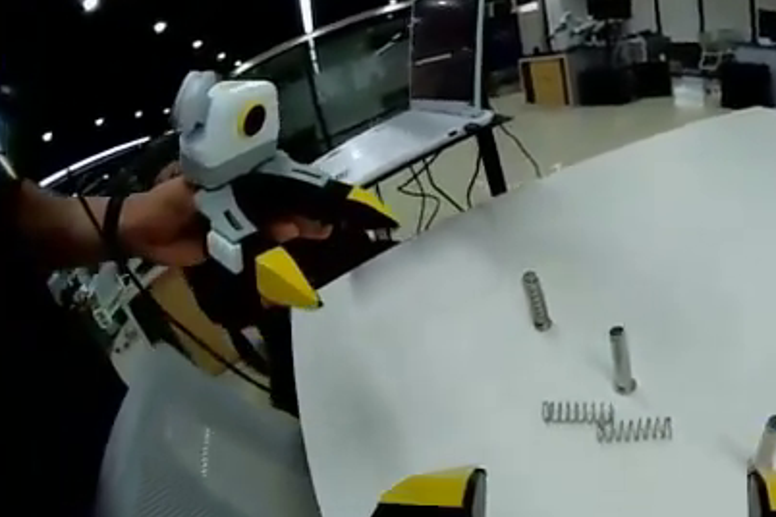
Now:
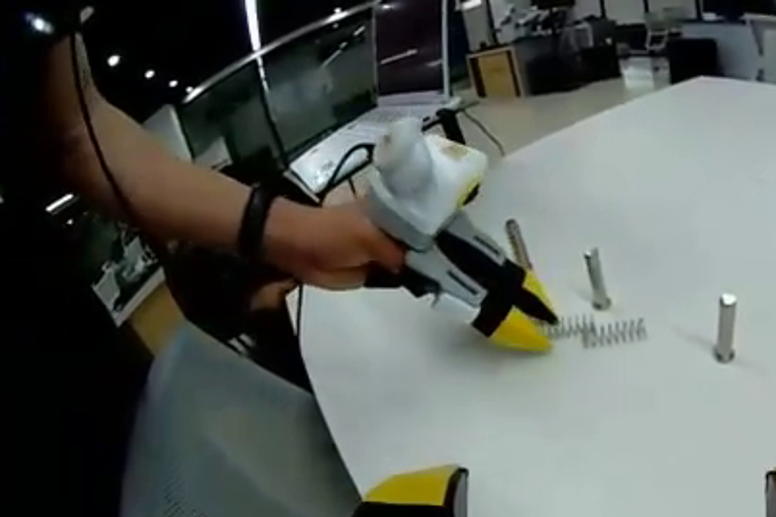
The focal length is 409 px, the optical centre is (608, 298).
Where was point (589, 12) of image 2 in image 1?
[645, 27]
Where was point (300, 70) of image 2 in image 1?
[351, 56]
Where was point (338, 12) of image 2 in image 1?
[393, 3]
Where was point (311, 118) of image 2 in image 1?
[360, 104]
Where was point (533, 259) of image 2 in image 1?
[553, 316]
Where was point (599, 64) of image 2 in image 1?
[650, 81]
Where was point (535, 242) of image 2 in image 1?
[554, 295]
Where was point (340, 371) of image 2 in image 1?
[330, 411]
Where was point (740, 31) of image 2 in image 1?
out of view
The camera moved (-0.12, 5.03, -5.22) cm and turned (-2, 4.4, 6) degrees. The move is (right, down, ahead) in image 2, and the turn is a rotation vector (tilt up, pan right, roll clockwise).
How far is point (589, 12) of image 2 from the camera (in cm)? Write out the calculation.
Match in image 1: (645, 27)
Lens distortion: too large to triangulate
Depth by eye ≈ 484.2 cm
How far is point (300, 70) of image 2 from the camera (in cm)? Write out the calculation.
Match in image 1: (351, 56)
Lens distortion: too large to triangulate
Depth by eye ≈ 379.0 cm
